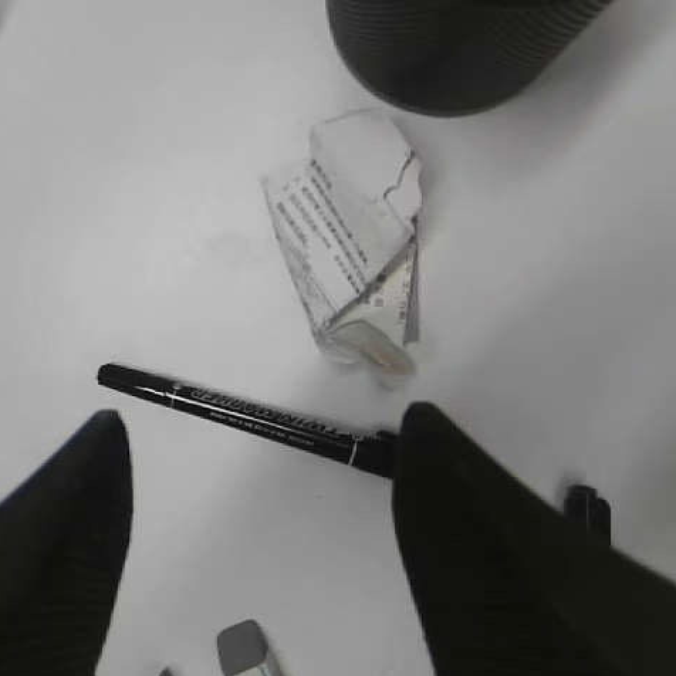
| lateral move to align with the paper at (354, 242) | 3 cm right |
| the pen at (242, 412) distance (gripper tips) | 11 cm |
| the paper at (354, 242) approach-axis distance ahead of gripper | 10 cm |
